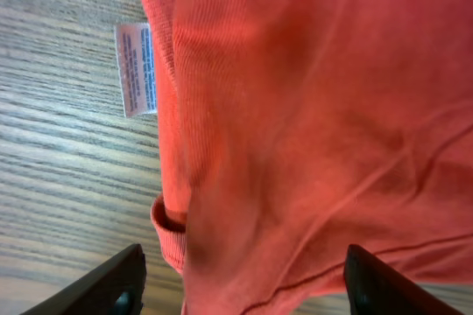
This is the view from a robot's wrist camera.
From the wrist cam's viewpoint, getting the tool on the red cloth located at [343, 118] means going up.
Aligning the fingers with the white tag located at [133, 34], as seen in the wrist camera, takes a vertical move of 0.07 m up.
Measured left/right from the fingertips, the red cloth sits 0.04 m to the right.
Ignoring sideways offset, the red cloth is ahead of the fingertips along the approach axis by 0.04 m.
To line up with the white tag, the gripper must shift left.
